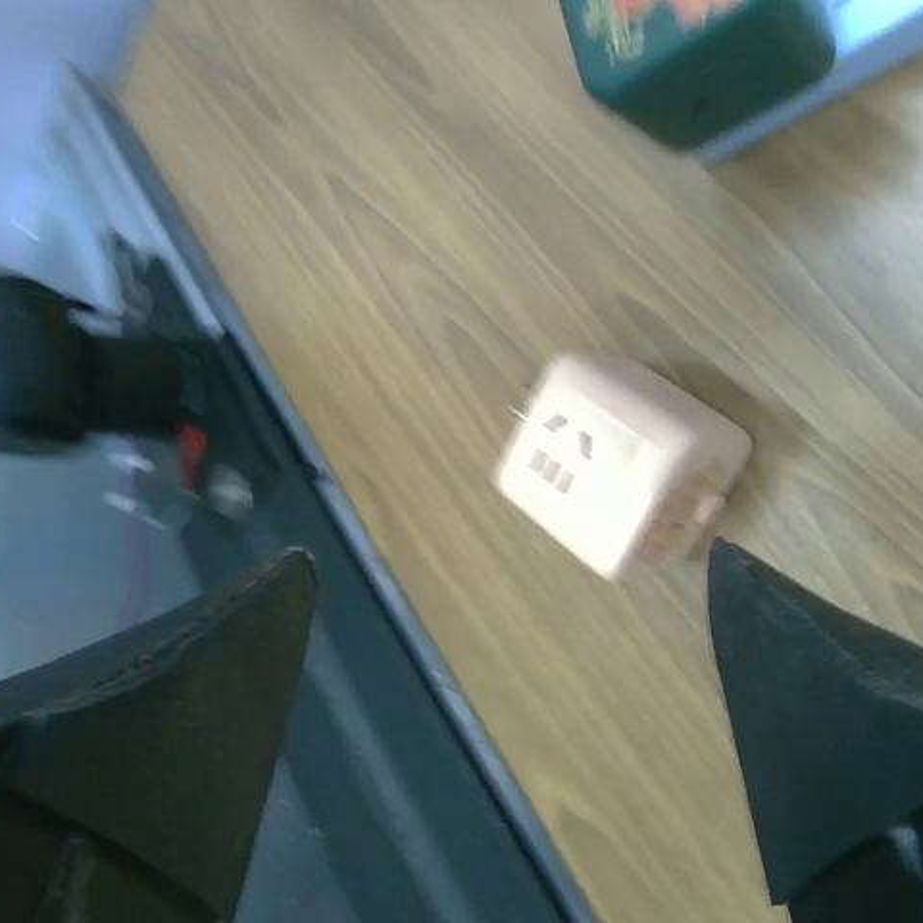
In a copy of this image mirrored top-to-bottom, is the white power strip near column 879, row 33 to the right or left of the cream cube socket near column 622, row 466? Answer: right
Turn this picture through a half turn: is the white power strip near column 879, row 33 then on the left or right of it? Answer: left
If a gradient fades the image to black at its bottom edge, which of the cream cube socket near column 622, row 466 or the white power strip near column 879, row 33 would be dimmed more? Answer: the cream cube socket
